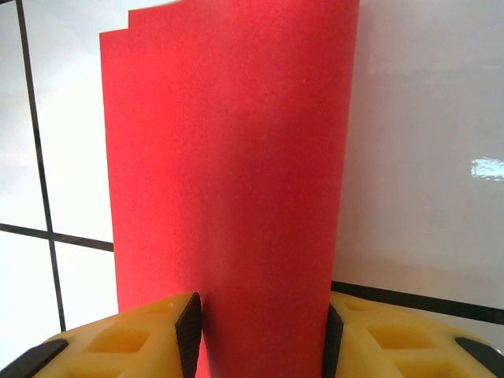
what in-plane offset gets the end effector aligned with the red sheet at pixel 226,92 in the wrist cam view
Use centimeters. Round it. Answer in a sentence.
For the TCP to aim directly at the red sheet at pixel 226,92, the required in-plane correction is 1 cm left and 6 cm up.

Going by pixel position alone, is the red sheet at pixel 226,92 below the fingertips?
No.

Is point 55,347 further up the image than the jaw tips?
No.

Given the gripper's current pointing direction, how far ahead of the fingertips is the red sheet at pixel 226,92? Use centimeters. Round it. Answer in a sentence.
The remaining forward travel before the fingers are even with the red sheet at pixel 226,92 is 1 cm.

